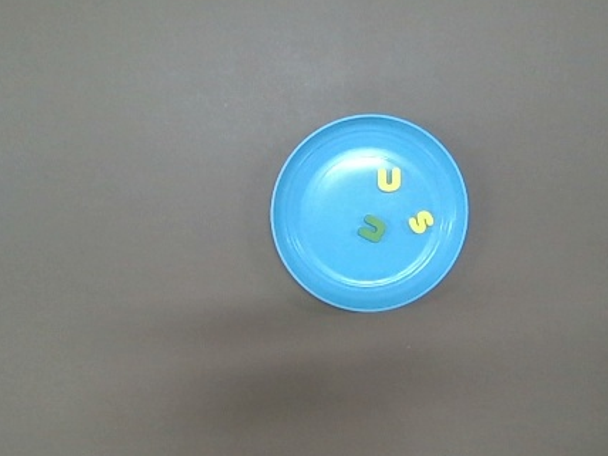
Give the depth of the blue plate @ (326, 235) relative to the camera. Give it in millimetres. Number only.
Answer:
570
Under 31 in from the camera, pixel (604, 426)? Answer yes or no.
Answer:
yes
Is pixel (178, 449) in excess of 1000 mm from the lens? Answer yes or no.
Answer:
no
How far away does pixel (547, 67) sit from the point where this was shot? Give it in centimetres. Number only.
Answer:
56.1
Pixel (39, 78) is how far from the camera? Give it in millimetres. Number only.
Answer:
567
